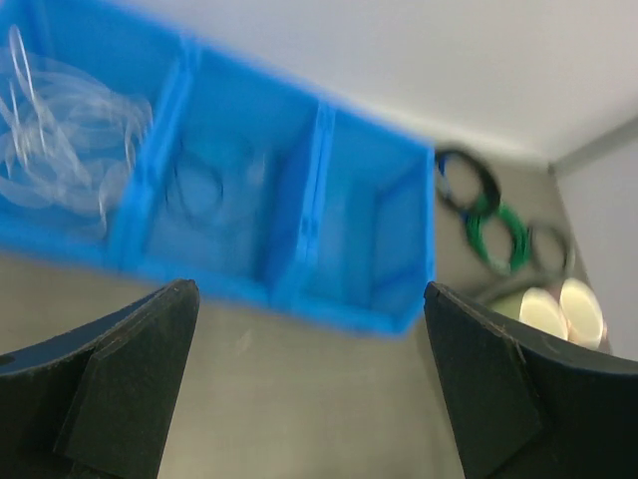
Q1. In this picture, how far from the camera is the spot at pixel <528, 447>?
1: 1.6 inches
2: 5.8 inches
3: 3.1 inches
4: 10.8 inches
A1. 3

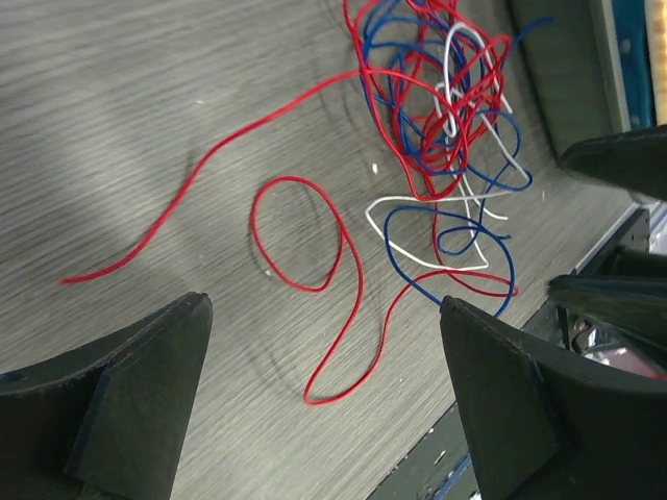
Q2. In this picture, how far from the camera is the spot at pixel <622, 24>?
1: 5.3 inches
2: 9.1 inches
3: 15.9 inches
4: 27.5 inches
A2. 2

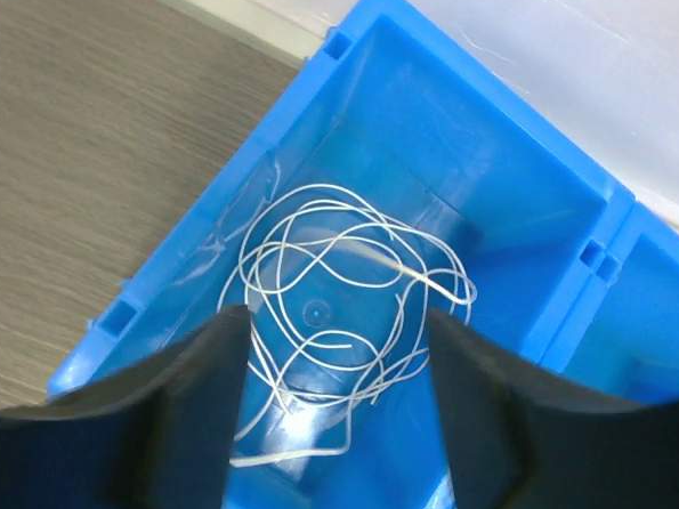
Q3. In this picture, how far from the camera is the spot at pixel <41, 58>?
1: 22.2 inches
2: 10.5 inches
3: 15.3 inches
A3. 2

